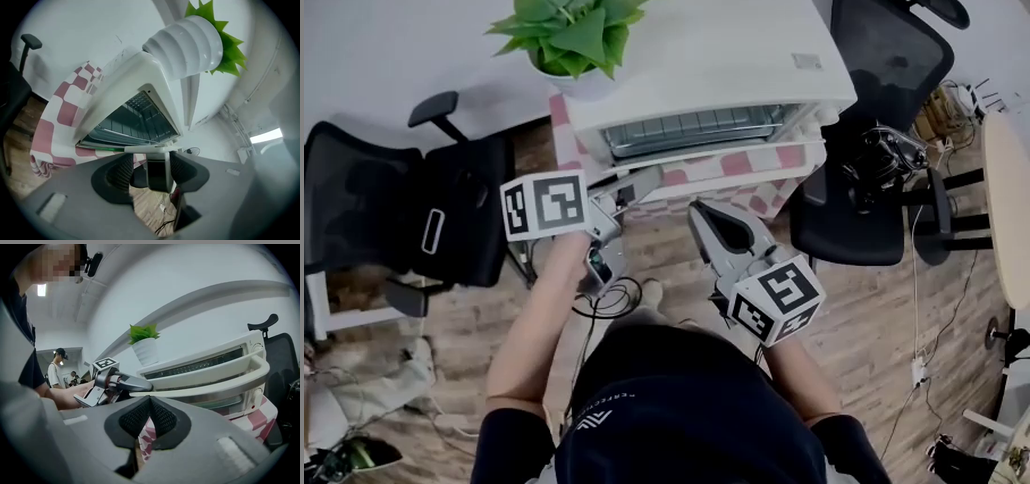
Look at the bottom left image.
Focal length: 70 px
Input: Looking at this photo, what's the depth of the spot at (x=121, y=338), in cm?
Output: 105.7 centimetres
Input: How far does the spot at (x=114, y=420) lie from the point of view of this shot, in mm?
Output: 46 millimetres
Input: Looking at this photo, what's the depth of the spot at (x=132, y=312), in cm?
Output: 77.5 centimetres
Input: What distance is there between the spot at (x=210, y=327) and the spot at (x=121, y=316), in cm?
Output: 112.4 centimetres
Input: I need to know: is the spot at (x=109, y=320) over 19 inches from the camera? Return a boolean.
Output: true
